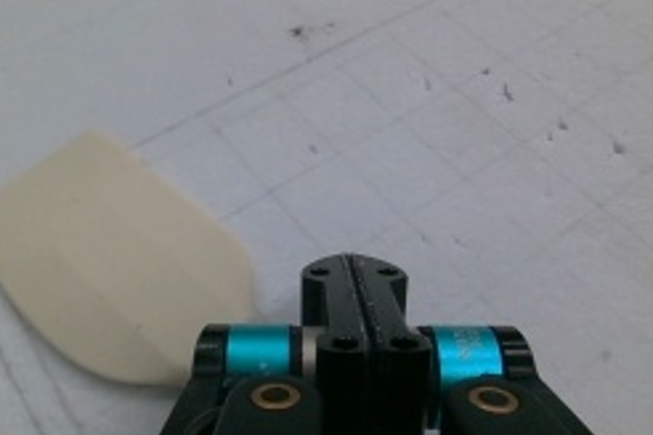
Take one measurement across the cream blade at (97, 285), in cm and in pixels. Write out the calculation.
True size ≈ 4.3 cm
Edge pixels: (47, 341), (180, 193)
Size in the image = √((180 - 47)² + (341 - 193)²) = 199 px
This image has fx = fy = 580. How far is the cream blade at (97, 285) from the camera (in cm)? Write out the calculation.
Distance = focal length · true size / size in the image = 580 · 4.3 / 199 = 12.5 cm
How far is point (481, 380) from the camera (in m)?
0.073
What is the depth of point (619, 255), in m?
0.126
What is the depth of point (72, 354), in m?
0.111
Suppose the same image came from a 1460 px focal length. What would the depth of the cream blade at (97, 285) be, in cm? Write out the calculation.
Distance = focal length · true size / size in the image = 1460 · 4.3 / 199 = 31.5 cm
